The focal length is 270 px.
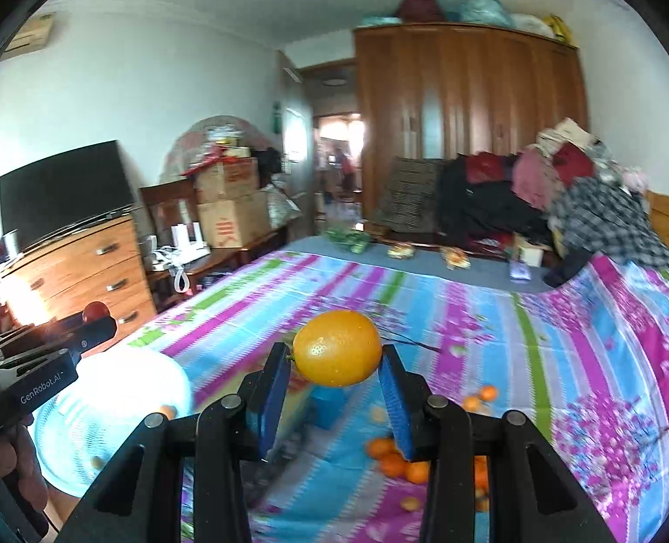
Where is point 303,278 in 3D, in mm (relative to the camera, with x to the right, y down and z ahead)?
(-114, 26, 988)

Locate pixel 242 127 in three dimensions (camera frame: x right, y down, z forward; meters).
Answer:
(-0.740, -1.169, 1.864)

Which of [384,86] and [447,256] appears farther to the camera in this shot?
[384,86]

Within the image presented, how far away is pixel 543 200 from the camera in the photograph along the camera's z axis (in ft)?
3.609

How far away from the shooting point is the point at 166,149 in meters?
1.476

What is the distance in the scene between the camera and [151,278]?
1224 mm

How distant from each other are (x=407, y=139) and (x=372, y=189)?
50.3 centimetres

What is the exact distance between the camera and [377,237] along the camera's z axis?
1.478m

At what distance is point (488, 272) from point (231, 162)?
1.636 m

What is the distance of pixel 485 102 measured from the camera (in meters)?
1.470

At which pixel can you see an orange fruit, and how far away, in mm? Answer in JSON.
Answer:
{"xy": [337, 348], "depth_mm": 102}

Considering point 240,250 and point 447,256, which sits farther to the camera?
point 240,250

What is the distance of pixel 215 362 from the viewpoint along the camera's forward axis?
56.2 cm

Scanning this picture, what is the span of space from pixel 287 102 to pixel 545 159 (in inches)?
88.00

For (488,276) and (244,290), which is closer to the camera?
(244,290)

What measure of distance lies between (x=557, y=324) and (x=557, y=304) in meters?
0.159

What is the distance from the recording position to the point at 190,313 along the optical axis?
0.752 m

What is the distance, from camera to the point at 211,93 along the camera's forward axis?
1.695 metres
